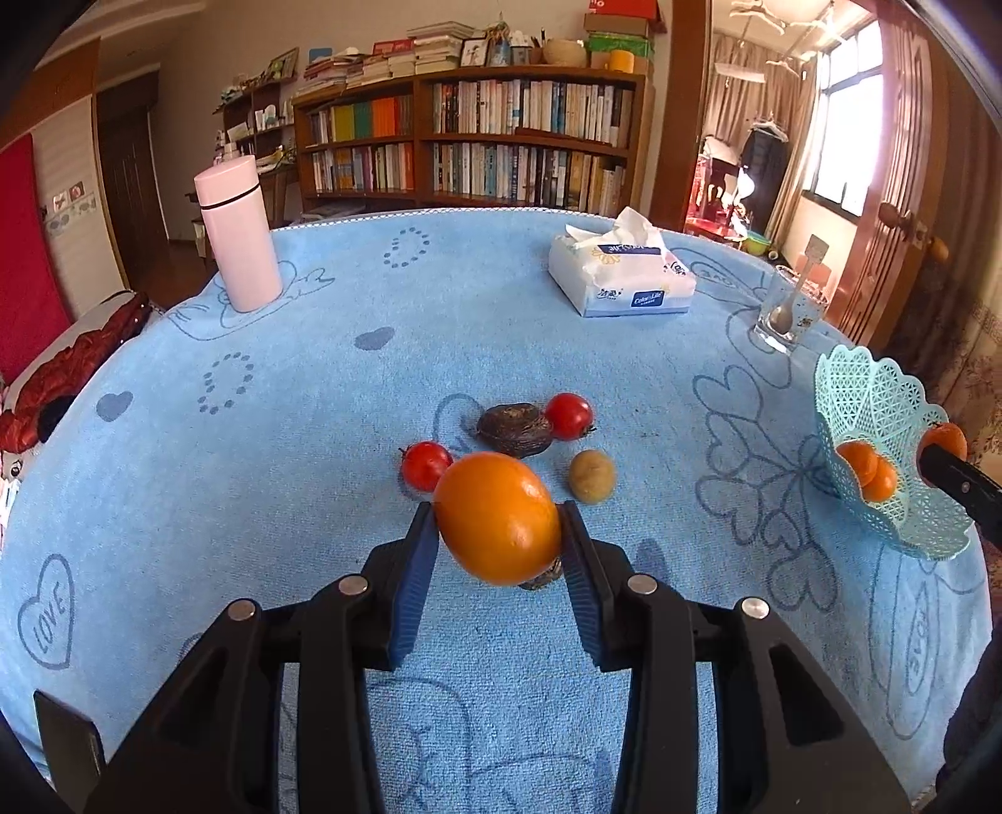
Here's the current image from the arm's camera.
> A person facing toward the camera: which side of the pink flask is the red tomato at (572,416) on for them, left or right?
left
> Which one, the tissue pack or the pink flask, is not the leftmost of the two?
the tissue pack
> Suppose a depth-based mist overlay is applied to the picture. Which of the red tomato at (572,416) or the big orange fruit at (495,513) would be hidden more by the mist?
the red tomato
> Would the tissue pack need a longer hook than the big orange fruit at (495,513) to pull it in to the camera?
yes
